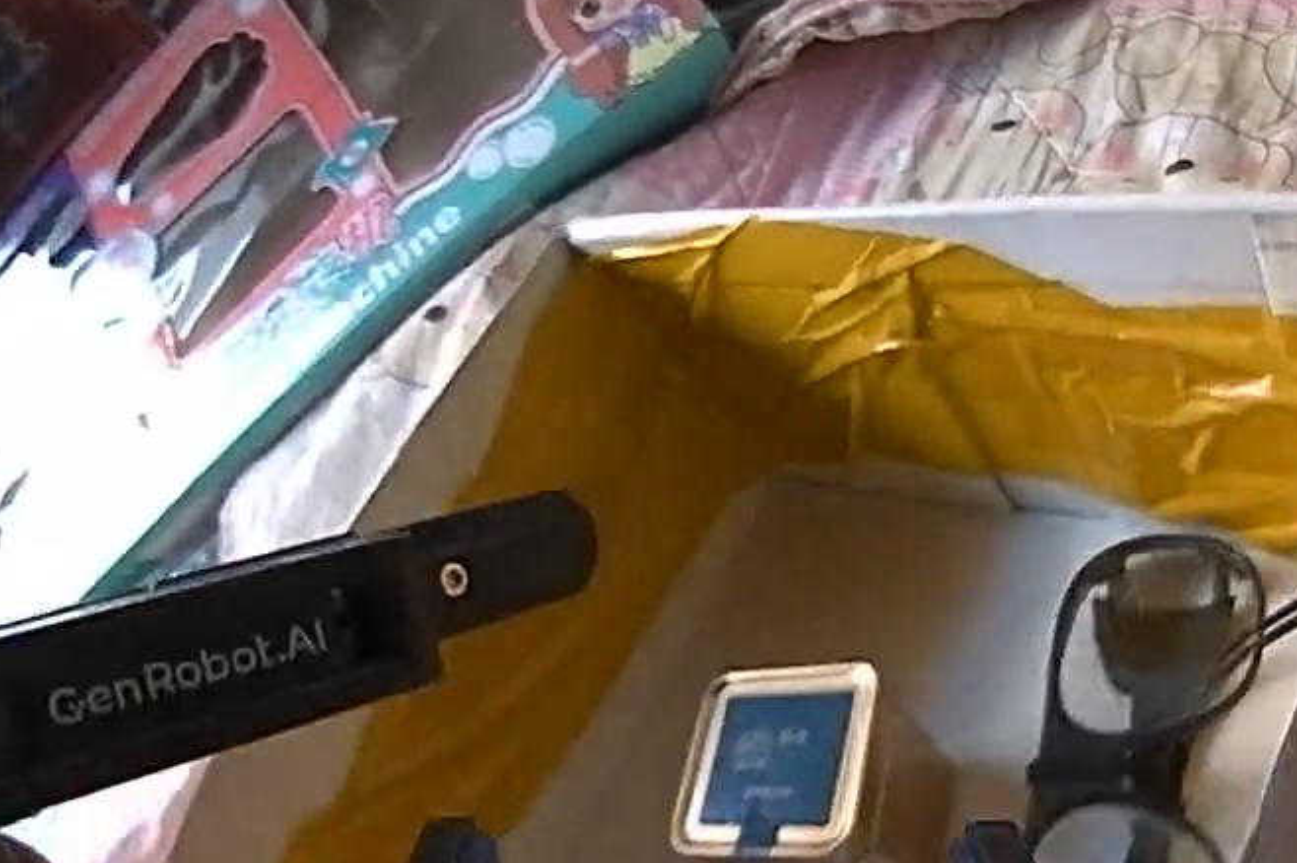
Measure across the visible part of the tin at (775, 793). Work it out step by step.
Real size ≈ 6.8 cm
Edges: (677, 793), (951, 793)
Apparent size = 951 - 677 = 274 px
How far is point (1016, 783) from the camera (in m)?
0.294
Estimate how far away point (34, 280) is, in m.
0.630
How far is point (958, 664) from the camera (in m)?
0.323
